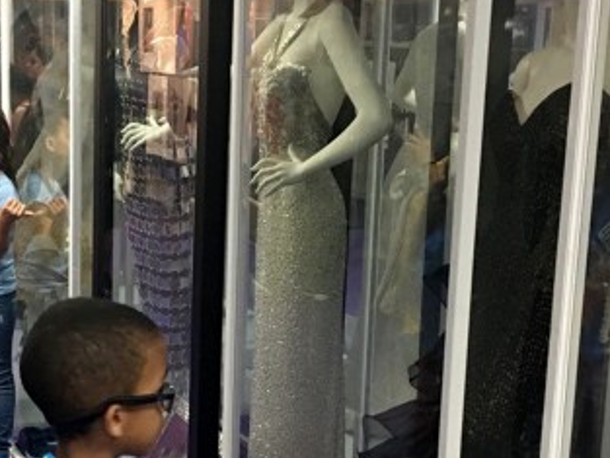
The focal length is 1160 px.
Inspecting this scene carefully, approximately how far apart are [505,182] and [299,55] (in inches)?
28.1

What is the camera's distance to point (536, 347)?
201 centimetres

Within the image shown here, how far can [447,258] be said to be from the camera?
2281 millimetres

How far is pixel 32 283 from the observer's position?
13.5 feet

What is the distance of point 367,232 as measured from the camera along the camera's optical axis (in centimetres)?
268

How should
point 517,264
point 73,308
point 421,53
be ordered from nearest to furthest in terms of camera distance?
point 73,308 < point 517,264 < point 421,53

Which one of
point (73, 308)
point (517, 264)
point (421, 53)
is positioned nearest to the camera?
point (73, 308)

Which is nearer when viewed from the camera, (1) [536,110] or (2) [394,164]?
(1) [536,110]

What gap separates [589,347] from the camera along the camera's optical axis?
1807 mm

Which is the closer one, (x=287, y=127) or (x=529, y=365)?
(x=529, y=365)

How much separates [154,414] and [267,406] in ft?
4.18

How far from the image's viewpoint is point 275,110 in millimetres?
2576

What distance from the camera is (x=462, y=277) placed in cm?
182

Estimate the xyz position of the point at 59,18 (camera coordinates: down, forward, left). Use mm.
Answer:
(-716, 3936, 835)

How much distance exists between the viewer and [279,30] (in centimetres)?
260

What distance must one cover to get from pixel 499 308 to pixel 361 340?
770mm

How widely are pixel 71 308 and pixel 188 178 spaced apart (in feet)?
4.55

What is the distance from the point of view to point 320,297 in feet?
8.77

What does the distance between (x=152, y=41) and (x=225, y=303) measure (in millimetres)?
748

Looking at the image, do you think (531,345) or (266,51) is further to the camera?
(266,51)

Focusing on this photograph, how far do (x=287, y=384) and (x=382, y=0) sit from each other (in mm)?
880

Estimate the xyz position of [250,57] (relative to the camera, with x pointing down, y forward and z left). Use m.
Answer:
(-0.37, 2.54, 0.12)

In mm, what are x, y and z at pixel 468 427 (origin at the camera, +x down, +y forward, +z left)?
(347, 2047, -283)
